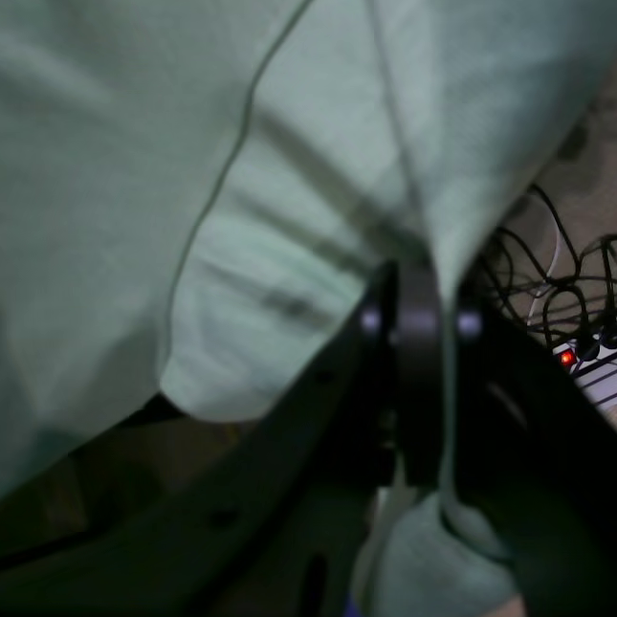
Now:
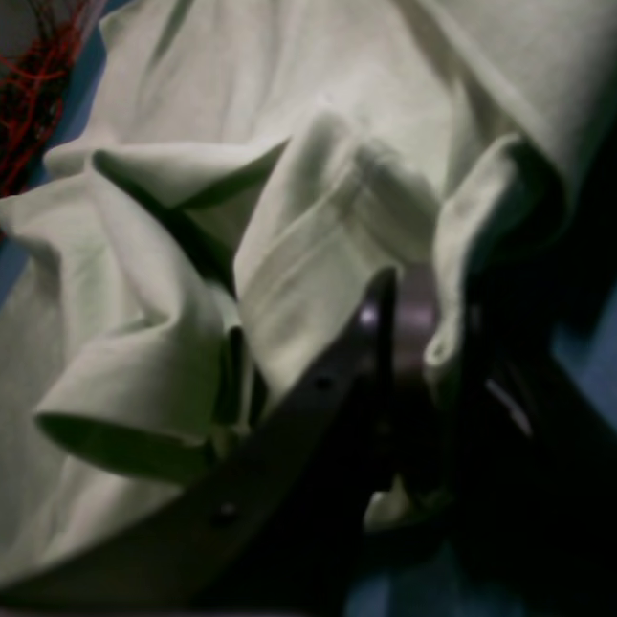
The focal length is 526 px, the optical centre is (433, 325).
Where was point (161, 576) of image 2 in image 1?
on the gripper
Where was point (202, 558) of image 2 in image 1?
on the gripper
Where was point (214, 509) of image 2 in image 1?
on the gripper
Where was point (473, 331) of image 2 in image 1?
on the gripper
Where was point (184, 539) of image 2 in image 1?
on the gripper
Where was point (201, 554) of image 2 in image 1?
on the gripper
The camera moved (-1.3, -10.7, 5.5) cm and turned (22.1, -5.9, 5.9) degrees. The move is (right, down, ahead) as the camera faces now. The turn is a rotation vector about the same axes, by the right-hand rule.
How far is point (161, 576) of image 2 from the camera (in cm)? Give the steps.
Same point in image 1: it moves with the camera, so can't triangulate
Estimated depth ~ 4.9 cm
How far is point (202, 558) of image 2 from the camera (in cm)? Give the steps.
Same point in image 1: it moves with the camera, so can't triangulate
Estimated depth ~ 5.1 cm
